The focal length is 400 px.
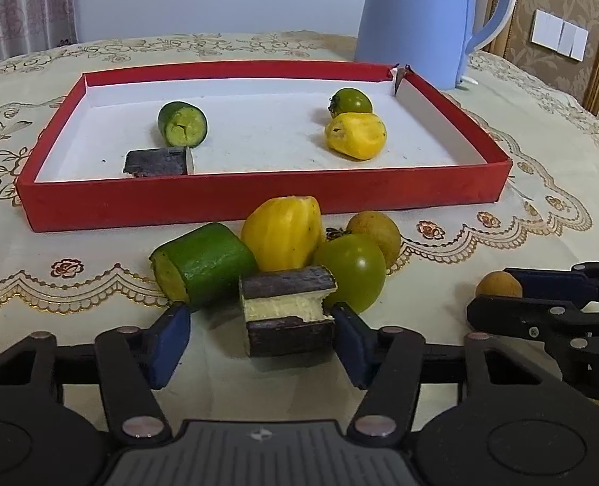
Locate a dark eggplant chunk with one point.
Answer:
(285, 313)

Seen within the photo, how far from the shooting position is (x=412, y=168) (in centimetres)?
22.3

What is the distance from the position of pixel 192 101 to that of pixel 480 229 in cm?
26.6

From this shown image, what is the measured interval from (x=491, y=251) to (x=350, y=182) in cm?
10.4

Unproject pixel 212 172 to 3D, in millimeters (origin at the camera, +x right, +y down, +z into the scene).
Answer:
(-57, -47, 255)

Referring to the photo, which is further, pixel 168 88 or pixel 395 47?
pixel 395 47

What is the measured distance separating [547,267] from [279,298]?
0.635ft

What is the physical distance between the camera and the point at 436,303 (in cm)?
19.7

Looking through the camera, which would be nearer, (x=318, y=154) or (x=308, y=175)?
(x=308, y=175)

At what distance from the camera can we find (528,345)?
0.583 feet

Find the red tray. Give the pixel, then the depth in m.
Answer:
(228, 198), 0.206 m

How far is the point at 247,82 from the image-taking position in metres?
0.35

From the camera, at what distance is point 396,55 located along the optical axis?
1.481 ft

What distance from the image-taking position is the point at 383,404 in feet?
0.23

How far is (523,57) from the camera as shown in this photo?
2.695ft

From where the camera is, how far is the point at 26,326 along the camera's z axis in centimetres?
14.7

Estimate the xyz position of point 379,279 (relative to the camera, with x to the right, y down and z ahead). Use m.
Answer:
(0.035, 0.016, 0.172)

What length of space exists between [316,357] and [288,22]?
1.08m

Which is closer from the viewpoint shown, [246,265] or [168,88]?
[246,265]
